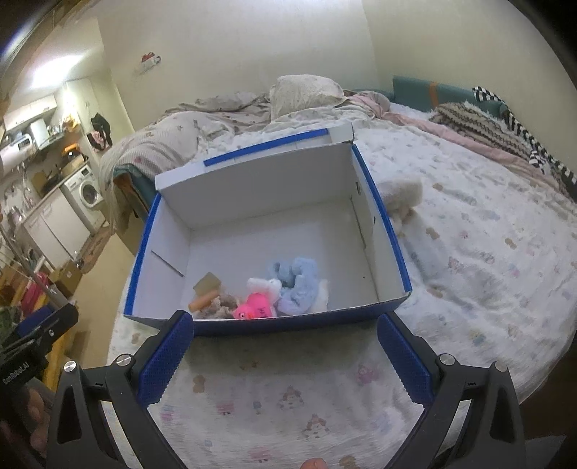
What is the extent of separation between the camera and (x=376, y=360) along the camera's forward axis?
0.758 ft

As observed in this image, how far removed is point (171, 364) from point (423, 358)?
0.103 m

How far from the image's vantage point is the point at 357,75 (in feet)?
4.343

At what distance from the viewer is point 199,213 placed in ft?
1.311

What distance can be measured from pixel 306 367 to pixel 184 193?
0.335 metres

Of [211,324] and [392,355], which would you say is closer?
[392,355]

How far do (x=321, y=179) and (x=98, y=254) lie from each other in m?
2.369

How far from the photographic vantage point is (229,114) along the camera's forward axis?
51.31 inches

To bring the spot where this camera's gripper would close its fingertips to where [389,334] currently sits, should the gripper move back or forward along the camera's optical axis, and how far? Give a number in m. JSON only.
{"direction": "back", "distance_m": 0.039}

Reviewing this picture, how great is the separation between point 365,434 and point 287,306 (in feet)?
0.621

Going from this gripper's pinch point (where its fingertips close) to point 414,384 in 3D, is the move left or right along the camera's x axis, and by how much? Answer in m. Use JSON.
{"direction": "right", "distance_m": 0.047}

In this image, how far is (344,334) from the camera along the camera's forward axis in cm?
27.0

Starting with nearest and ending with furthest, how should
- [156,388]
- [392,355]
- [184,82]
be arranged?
[156,388] → [392,355] → [184,82]

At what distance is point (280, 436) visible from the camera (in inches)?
7.38

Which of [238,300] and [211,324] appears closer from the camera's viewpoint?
[211,324]

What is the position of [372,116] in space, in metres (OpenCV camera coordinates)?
(0.428, -0.667, 0.905)

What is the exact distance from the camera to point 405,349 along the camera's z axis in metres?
0.074

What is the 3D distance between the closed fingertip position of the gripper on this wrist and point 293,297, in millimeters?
150

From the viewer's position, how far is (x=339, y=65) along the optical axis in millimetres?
1266

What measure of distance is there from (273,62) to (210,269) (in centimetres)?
166.5

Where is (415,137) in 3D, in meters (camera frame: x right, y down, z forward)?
(0.497, -0.436, 0.675)

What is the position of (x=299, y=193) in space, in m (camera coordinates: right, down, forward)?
(0.022, -0.098, 0.375)

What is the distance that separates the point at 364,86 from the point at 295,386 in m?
2.014

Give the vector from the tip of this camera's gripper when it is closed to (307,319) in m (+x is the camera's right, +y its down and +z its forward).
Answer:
(0.019, 0.031, 0.082)

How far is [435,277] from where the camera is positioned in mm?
285

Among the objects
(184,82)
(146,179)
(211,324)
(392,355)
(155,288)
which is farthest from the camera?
(184,82)

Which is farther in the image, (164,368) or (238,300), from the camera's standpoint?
(238,300)
